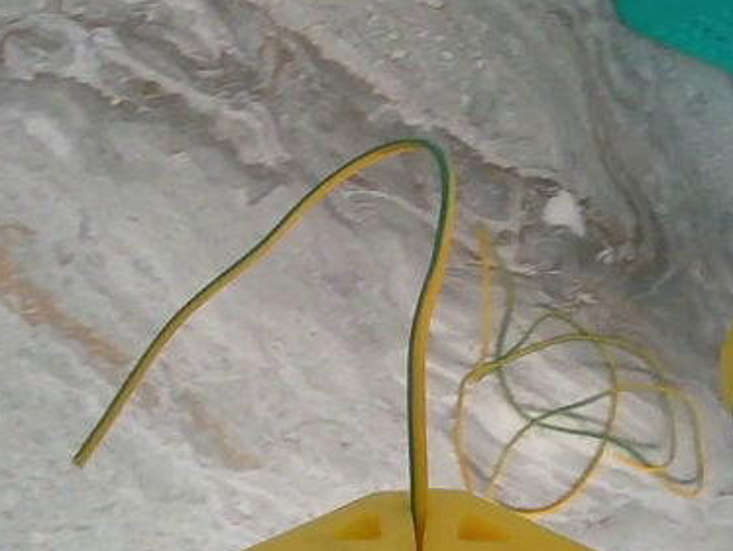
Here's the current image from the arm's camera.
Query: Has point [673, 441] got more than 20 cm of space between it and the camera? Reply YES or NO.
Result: YES
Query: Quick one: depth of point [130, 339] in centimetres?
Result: 25
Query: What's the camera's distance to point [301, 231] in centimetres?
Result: 28
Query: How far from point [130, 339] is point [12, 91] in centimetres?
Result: 9
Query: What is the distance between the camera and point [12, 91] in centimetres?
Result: 24
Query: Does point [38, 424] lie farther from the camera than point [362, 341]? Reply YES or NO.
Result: NO
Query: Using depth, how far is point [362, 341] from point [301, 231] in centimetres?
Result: 5
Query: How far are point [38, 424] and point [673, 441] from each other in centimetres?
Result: 25
